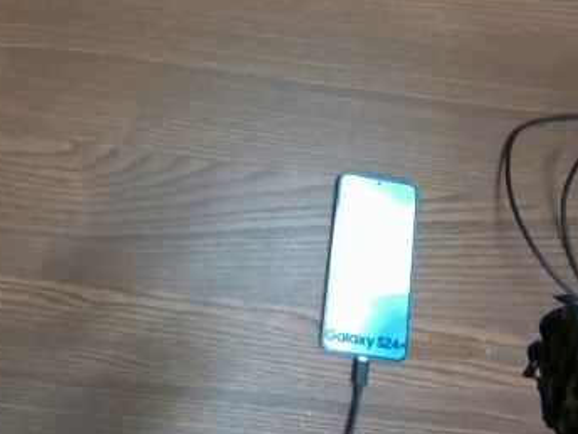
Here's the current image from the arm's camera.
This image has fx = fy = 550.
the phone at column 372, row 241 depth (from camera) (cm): 49.1
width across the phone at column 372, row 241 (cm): 7.5
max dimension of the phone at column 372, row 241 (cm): 15.9
